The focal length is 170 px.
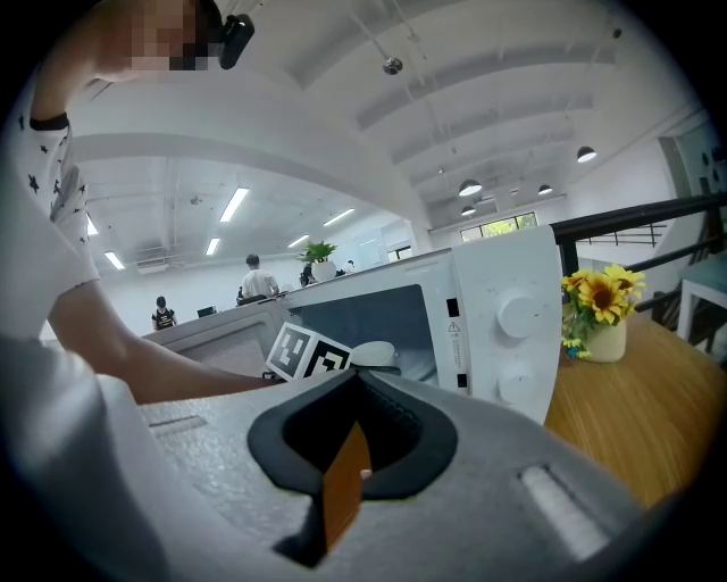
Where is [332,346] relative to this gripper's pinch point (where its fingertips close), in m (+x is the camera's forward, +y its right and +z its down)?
(0.089, -0.028, 0.019)

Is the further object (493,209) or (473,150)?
(493,209)

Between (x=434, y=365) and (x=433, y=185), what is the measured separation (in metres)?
5.471

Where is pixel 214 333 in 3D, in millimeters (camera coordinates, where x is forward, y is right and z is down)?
(240, -258, 84)

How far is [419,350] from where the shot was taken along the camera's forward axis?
36.8cm

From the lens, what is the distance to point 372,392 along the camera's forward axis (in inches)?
3.42

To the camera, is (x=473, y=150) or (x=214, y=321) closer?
(x=214, y=321)

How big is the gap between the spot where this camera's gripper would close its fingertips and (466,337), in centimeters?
13.4

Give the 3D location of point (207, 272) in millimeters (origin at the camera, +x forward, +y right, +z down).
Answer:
(3694, -4147, -358)

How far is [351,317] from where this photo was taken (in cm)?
55.4

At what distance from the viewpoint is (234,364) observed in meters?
0.258

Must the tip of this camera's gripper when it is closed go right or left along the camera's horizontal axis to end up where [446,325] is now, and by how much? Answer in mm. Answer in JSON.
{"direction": "right", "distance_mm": 111}

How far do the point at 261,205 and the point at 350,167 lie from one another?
8.362 feet

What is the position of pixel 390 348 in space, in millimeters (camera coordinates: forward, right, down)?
(318, 56, 122)

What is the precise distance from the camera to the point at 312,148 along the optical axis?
4.996 ft

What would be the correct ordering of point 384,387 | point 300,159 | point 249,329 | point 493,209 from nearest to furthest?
1. point 384,387
2. point 249,329
3. point 300,159
4. point 493,209

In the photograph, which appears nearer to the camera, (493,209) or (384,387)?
(384,387)

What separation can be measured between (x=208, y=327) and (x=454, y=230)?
607.0 centimetres

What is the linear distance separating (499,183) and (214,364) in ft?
21.895

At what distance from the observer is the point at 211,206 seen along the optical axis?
272.7cm

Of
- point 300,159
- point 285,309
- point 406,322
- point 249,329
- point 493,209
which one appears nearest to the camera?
point 249,329

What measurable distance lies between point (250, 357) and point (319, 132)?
2426 millimetres

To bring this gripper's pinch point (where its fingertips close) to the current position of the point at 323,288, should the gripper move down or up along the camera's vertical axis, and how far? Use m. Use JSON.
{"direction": "up", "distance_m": 0.049}

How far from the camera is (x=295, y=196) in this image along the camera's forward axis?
3589 mm

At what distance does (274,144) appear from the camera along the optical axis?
1.137m

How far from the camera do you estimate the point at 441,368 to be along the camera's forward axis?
8.06 inches

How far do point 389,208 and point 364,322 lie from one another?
320.7cm
